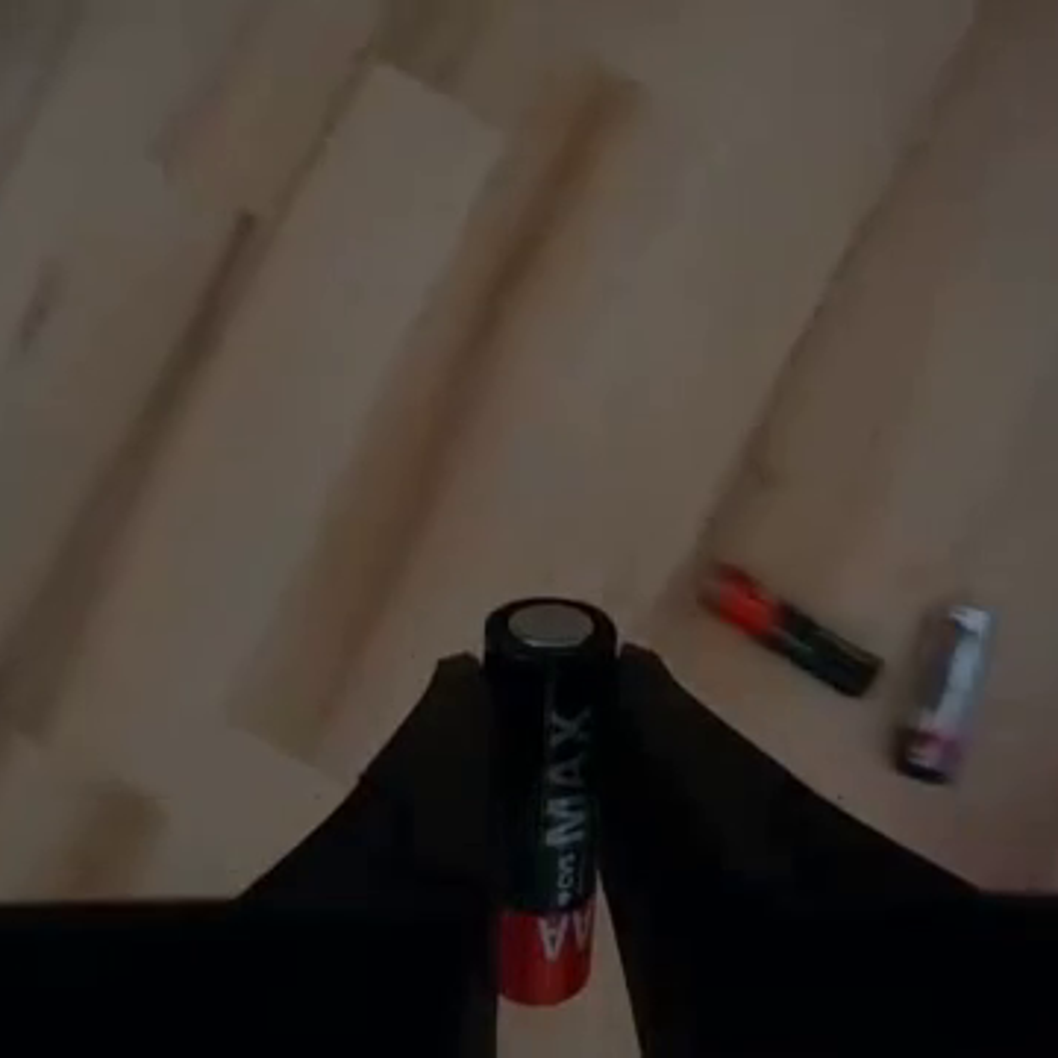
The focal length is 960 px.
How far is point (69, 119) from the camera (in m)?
0.240
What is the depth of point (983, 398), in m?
0.252
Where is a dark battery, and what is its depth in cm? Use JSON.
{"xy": [551, 659], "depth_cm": 9.3}
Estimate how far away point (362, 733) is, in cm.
25.6
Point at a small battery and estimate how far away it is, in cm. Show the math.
Position in the image: (962, 636)
Opposite edges: (921, 780), (970, 607)
Size in pixels = √((970 - 921)² + (780 - 607)²) = 180 px
True size ≈ 4.9 cm
Distance = focal length · true size / size in pixels = 960 · 4.9 / 180 = 26.1 cm
